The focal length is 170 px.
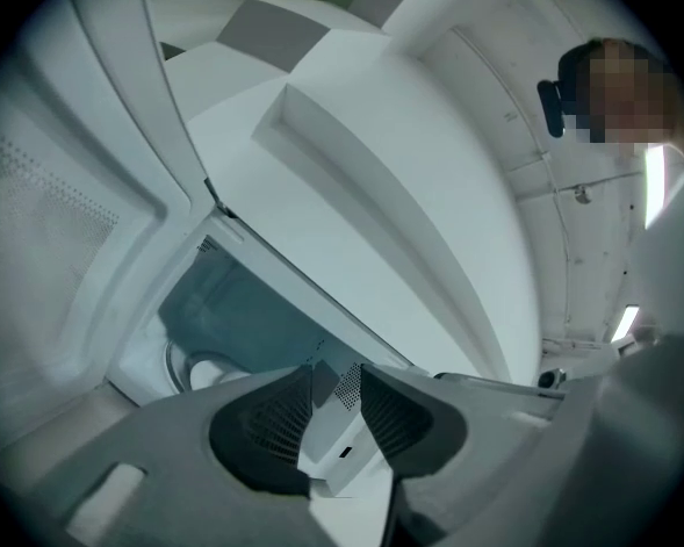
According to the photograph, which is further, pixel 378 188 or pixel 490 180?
pixel 490 180

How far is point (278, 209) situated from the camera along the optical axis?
0.51m

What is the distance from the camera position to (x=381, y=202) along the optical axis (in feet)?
2.12

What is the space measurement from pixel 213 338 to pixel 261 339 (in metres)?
0.12

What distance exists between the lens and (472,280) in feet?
2.23

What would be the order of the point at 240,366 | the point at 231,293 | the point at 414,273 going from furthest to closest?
the point at 414,273 > the point at 231,293 > the point at 240,366

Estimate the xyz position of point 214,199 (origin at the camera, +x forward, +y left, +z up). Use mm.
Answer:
(129, 113, 67)

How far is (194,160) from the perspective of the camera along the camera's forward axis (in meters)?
0.08

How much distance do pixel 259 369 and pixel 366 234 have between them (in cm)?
55.1

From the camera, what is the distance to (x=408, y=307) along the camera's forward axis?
0.71 m

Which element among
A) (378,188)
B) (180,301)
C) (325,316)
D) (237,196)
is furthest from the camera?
(378,188)

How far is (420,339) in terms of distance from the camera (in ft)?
2.41

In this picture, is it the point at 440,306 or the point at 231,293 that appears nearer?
the point at 231,293

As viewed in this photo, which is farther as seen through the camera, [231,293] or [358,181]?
[358,181]

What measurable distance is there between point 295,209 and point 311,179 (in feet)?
0.44

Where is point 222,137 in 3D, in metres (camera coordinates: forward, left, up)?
(0.371, 0.339, 0.394)

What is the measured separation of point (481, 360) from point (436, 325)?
74.1 centimetres

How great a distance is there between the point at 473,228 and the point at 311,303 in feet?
2.94

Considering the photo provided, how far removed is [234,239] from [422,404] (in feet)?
0.63

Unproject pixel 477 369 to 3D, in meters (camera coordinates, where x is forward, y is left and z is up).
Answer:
(1.003, -1.006, -0.703)

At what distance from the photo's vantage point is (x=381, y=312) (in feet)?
2.12

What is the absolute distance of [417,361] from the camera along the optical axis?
0.72 metres

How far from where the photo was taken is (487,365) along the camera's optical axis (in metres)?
1.08
